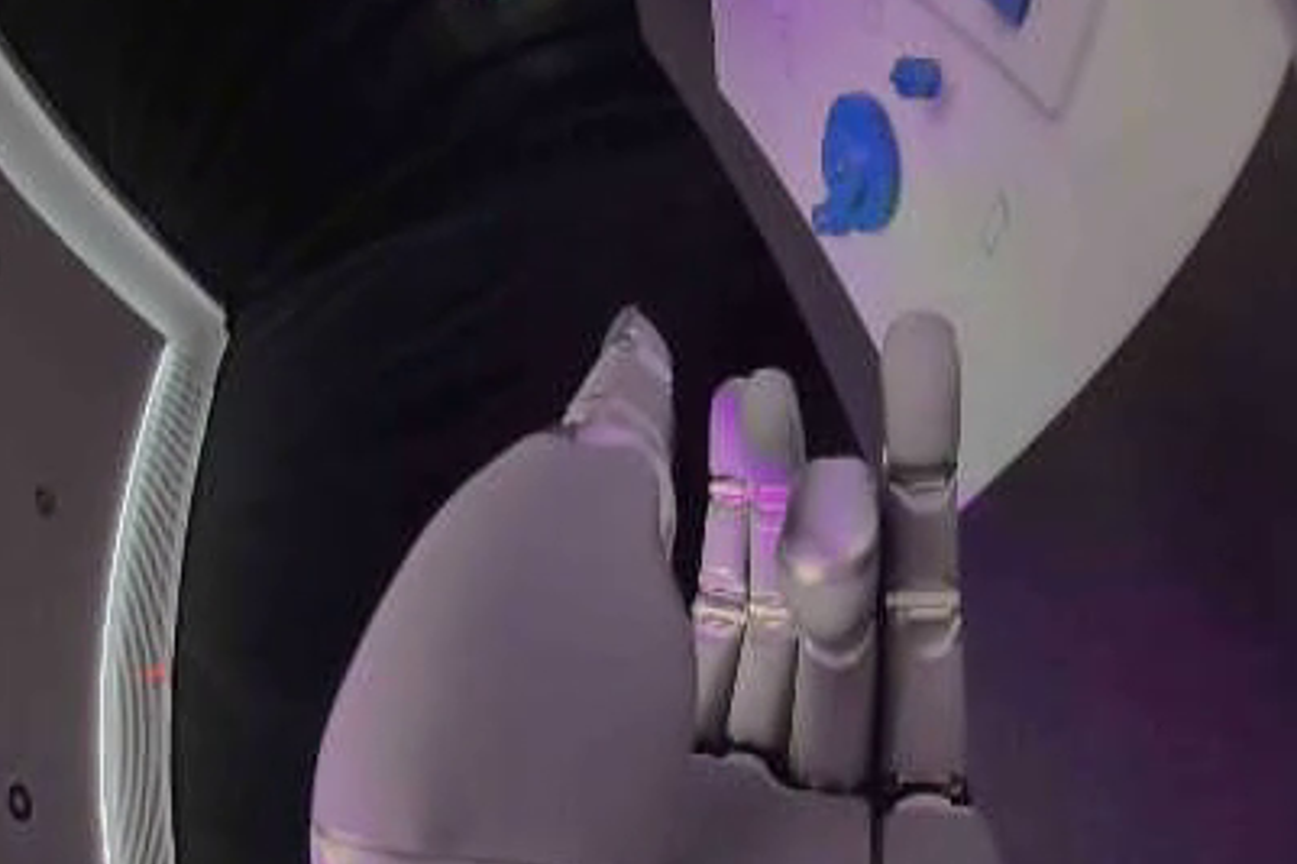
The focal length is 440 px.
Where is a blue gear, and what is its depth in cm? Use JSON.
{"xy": [852, 160], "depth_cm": 17.3}
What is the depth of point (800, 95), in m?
0.216
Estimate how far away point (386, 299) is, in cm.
89.8
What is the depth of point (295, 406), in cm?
90.6
